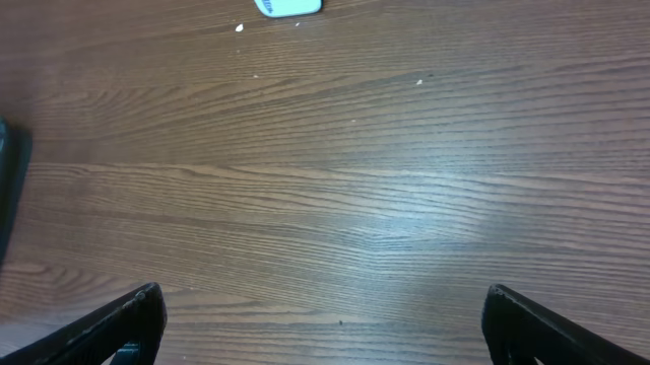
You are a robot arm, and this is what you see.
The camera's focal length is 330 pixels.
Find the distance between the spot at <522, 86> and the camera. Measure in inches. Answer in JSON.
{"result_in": 13.7}
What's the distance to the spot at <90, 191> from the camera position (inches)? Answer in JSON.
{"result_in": 19.8}
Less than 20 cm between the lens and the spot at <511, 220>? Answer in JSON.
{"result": false}
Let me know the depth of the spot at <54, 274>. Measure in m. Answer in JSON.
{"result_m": 0.496}
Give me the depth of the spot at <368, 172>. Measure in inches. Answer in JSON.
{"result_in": 15.0}
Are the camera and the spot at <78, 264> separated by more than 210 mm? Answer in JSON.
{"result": true}
